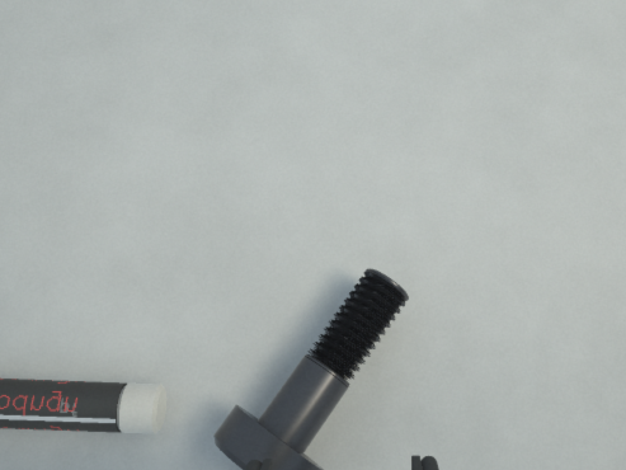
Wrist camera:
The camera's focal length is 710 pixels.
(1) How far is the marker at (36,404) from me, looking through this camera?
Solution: Somewhere near 20.6 centimeters.
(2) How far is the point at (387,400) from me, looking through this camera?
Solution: Somewhere near 21.7 centimeters.
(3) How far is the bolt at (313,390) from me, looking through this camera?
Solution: Somewhere near 19.6 centimeters.
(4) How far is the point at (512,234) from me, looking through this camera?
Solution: Somewhere near 23.0 centimeters.
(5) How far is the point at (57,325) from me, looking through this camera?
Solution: Somewhere near 22.5 centimeters.
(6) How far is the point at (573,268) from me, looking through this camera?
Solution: Somewhere near 22.7 centimeters.
